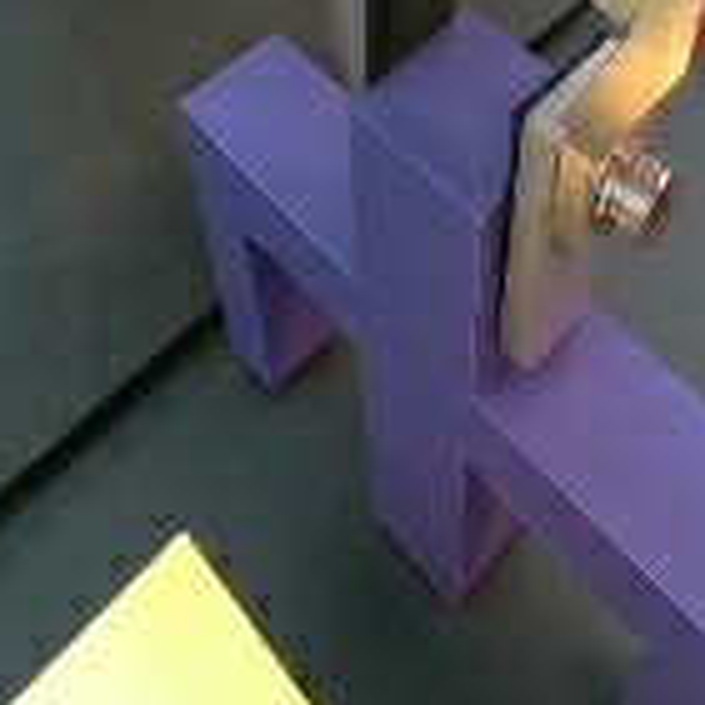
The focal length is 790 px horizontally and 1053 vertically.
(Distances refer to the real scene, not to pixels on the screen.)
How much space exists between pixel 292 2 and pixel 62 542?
12.7cm

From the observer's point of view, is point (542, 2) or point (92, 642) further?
point (542, 2)

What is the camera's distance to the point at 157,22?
192 millimetres

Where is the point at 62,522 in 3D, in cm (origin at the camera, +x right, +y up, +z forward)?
(-8.0, -3.6, 22.3)

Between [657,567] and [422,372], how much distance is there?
54mm

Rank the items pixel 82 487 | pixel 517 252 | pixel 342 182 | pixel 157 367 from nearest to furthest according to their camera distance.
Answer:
pixel 517 252
pixel 342 182
pixel 82 487
pixel 157 367

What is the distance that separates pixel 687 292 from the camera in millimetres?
243

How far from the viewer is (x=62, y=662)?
141 mm

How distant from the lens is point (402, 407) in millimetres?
174

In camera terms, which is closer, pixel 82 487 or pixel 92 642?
pixel 92 642

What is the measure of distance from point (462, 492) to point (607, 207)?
67mm

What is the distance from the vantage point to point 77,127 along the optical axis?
0.624 ft

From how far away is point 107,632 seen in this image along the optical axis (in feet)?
0.468

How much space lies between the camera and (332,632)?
198 millimetres

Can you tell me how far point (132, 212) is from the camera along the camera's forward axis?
21.1 centimetres

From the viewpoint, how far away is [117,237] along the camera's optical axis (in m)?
0.212

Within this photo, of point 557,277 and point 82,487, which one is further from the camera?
point 82,487

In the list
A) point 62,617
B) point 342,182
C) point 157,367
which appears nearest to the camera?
point 342,182

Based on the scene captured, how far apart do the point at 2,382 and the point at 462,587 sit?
125 millimetres

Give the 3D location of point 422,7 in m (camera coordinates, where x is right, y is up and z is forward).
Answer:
(0.013, 0.046, 0.142)

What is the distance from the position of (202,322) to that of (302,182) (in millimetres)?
86

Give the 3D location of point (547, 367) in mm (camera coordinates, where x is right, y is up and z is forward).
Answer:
(38, -2, 152)

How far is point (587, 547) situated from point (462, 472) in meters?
0.034
